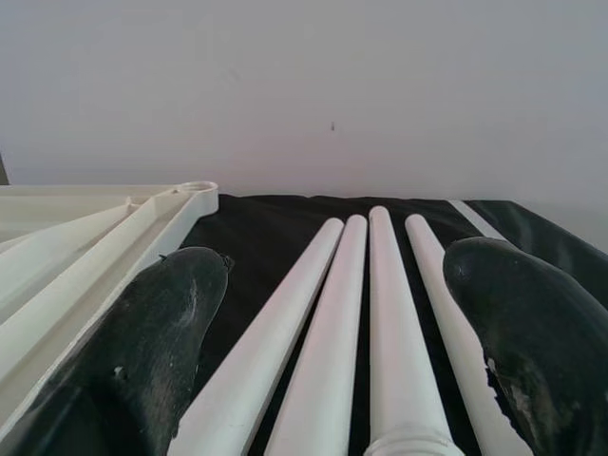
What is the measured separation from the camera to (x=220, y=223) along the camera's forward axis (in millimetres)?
463

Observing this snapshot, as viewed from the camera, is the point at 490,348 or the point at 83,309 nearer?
the point at 490,348

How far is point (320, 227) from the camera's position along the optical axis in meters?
0.46

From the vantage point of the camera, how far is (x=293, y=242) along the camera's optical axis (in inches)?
16.50

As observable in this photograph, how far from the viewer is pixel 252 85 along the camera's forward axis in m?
0.56

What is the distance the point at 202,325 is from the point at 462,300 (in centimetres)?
6.0

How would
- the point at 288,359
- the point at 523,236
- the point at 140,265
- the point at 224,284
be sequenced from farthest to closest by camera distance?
the point at 523,236
the point at 140,265
the point at 288,359
the point at 224,284

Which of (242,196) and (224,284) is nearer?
(224,284)

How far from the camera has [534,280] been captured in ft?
0.24

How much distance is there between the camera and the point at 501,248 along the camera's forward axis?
0.280ft

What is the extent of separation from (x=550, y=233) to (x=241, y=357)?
1.415 ft

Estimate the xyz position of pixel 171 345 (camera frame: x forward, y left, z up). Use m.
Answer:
(0.068, 0.023, -0.022)

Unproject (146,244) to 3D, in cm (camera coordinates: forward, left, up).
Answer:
(38.3, 15.3, -2.2)

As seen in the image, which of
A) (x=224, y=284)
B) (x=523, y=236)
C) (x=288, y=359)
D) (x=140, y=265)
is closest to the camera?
(x=224, y=284)

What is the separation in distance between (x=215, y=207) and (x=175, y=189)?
0.06 m

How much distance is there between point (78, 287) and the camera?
11.28 inches

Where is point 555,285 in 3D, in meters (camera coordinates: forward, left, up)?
(0.069, -0.046, -0.011)

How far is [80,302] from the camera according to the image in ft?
0.90

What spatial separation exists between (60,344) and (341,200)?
40.2 centimetres

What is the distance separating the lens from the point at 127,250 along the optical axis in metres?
0.37

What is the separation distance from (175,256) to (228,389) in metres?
0.13

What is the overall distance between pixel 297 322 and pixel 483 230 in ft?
1.03

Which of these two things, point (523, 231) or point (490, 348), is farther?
point (523, 231)
